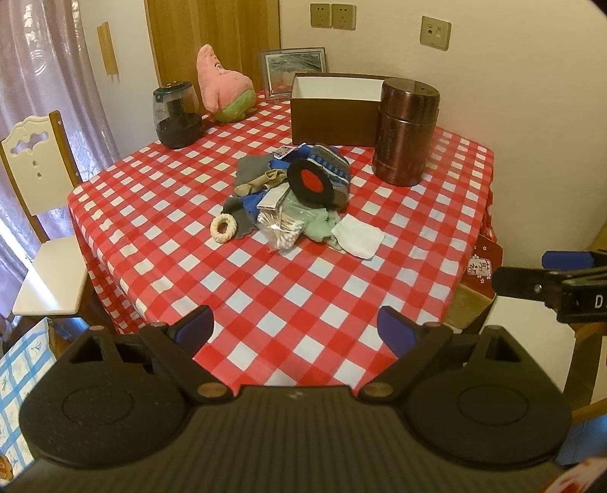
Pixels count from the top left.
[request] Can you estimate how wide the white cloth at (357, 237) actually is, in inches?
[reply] 3 in or so.
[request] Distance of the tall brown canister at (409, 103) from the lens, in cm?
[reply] About 41 cm.
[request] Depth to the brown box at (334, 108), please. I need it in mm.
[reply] I'd say 565 mm.
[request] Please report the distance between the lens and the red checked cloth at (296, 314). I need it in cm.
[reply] I'd estimate 34 cm.
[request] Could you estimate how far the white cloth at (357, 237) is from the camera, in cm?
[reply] Close to 43 cm.
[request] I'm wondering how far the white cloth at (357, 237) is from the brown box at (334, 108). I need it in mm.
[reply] approx 312 mm
